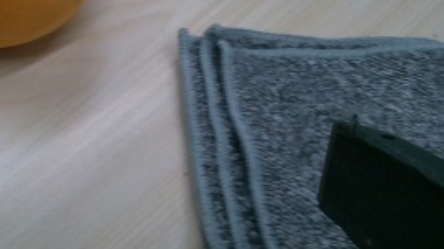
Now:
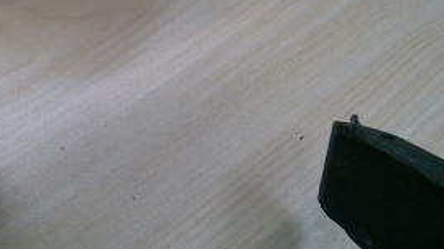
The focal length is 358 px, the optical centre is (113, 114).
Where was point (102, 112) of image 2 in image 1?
[43, 171]
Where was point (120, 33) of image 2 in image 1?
[56, 109]
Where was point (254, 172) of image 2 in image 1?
[149, 202]
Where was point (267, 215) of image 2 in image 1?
[157, 232]
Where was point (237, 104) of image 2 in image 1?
[140, 154]
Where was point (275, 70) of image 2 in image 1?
[168, 124]
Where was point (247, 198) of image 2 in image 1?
[144, 221]
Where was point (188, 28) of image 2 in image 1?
[105, 100]
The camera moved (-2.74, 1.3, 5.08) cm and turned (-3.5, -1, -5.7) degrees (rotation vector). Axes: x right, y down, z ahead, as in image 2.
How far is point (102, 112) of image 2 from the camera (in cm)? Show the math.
Same point in image 1: (43, 171)
Lens distortion: small
Corrected for the turn = (43, 171) rotated by (3.5, 1, 5.7) degrees = (46, 142)
Disparity in x = 46 - 102 = -56 px
Pixels from centre = 46 - 113 = -67 px
Depth = (focal length * move right - pixels from centre * move ahead) / disparity = (358 * (-2.74) - (-67) * 5.08) / (-56) = (-980.92 - (-340.36)) / (-56) = -640.56 / (-56) = 11.4 cm
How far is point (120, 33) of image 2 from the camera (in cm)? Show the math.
Same point in image 1: (56, 109)
Lens distortion: small
Corrected for the turn = (56, 109) rotated by (3.5, 1, 5.7) degrees = (64, 82)
Disparity in x = 64 - 120 = -56 px
Pixels from centre = 64 - 113 = -49 px
Depth = (focal length * move right - pixels from centre * move ahead) / disparity = (358 * (-2.74) - (-49) * 5.08) / (-56) = (-980.92 - (-248.92)) / (-56) = -732 / (-56) = 13.1 cm
